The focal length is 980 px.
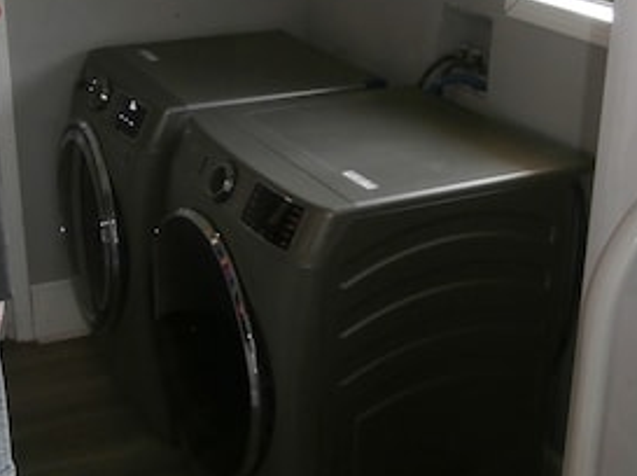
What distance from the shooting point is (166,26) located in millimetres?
2915

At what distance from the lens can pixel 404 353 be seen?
1.86m

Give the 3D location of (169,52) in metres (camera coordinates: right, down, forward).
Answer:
(-0.42, -0.52, 2.70)

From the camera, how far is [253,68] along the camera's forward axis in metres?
2.56

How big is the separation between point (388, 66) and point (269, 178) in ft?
3.27

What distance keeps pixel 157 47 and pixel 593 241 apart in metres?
1.91

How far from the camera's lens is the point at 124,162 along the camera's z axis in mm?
2318

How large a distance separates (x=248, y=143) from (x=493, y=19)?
27.2 inches

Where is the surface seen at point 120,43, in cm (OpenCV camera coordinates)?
(-60, -59, 287)

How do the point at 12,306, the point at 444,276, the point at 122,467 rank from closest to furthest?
1. the point at 444,276
2. the point at 122,467
3. the point at 12,306

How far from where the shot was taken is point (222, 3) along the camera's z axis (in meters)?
2.96

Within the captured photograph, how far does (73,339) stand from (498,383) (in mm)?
1593

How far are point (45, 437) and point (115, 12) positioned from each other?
1.22m

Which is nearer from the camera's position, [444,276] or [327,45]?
[444,276]

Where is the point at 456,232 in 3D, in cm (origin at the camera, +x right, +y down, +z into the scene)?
(25, -1, 183)

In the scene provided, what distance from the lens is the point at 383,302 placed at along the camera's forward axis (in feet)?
5.87

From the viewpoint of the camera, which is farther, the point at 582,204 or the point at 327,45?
the point at 327,45

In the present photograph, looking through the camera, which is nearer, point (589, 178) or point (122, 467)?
point (589, 178)

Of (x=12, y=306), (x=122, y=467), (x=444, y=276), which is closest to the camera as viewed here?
(x=444, y=276)

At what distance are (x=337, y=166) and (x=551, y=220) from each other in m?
0.44

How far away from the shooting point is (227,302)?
1929 millimetres

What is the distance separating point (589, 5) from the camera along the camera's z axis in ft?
6.80

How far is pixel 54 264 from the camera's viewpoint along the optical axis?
3069 millimetres
